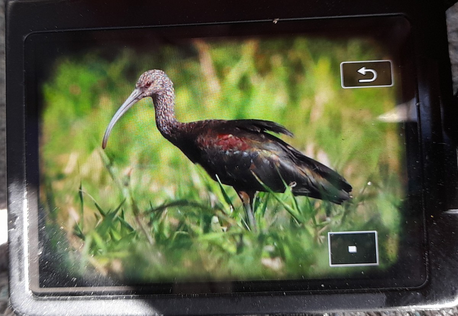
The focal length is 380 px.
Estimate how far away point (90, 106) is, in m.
0.066
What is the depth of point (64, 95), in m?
0.066
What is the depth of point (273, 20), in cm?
6.5
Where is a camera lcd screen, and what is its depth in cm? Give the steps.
Location: (231, 170)
Endpoints: (28, 162), (418, 151)
Size in pixels = √((418 - 28)² + (162 - 151)²) = 390 px
Real size ≈ 6.7 cm
Depth = focal length × real size / size in pixels = 380 × 6.7 / 390 = 6.5 cm
